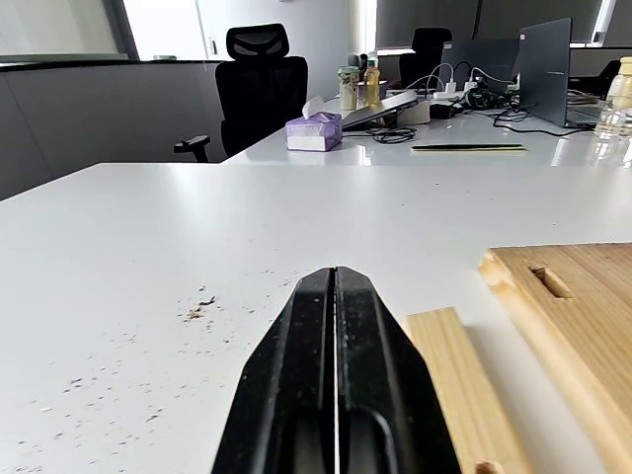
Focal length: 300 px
[request] depth of the spot at pixel (60, 246)
[reply] roughly 34 cm
[request] What is the true 3D distance from the spot at pixel (488, 103) to the spot at pixel (60, 226)?
[reply] roughly 122 cm
[request] Distance from camera to the spot at pixel (555, 359): does it exceed 10 cm?
[reply] yes
